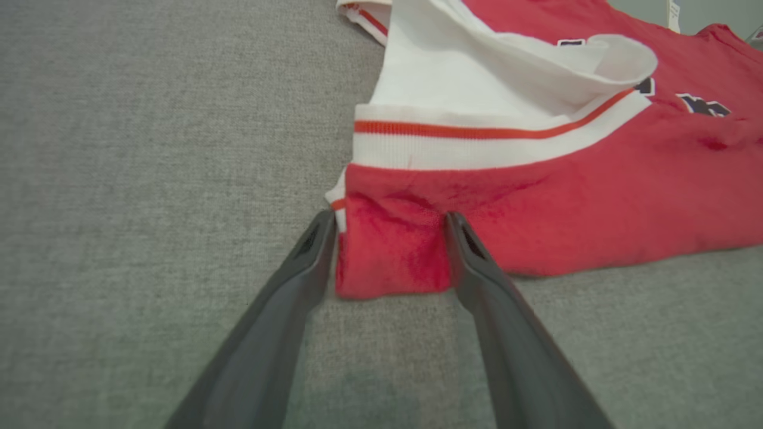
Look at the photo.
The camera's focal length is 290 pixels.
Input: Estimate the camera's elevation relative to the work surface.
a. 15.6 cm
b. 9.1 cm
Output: b.
